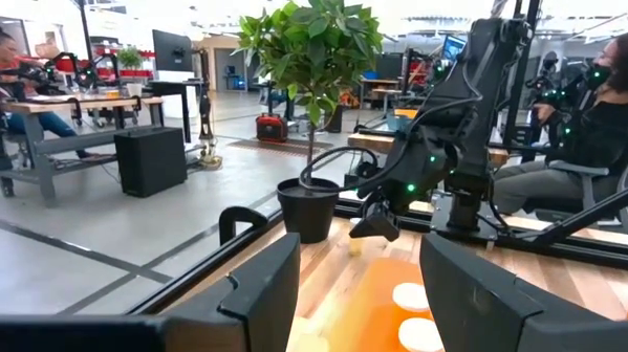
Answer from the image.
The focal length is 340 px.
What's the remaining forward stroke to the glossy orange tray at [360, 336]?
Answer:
8.5 inches.
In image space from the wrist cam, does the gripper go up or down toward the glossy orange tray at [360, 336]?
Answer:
Down.
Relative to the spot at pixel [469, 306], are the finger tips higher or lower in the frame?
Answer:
Higher.
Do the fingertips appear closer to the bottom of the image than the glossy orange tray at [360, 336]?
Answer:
No.
